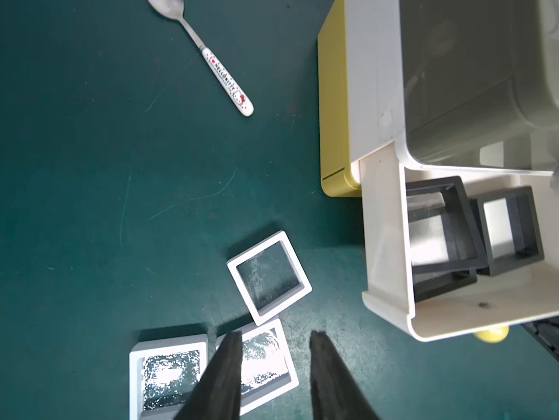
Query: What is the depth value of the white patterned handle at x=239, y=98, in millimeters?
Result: It's roughly 266mm from the lens.
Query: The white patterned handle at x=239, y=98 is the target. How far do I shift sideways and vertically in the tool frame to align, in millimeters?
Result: Go 43mm left and 71mm up.
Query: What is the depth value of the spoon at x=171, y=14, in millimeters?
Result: It's roughly 263mm from the lens.
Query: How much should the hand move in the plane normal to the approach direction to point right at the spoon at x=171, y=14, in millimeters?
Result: Shift 116mm left and 148mm up.
